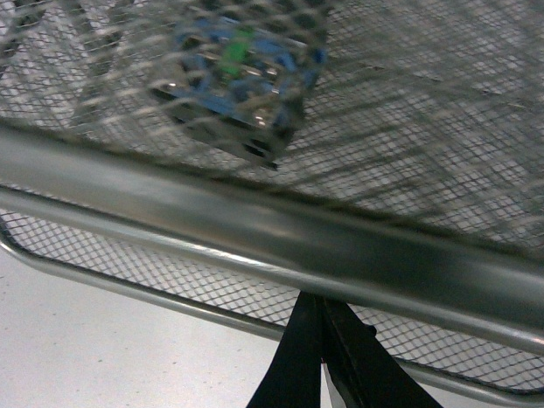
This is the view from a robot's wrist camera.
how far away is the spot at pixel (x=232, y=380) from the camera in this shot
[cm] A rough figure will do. Looks like 17 cm.
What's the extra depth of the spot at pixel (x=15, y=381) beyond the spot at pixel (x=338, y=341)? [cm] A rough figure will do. By about 10 cm.
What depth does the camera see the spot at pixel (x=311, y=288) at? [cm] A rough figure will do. Close to 8 cm.
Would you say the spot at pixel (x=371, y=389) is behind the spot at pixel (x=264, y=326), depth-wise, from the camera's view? No.
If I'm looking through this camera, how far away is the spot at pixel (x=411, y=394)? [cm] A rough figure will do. It's about 6 cm away.
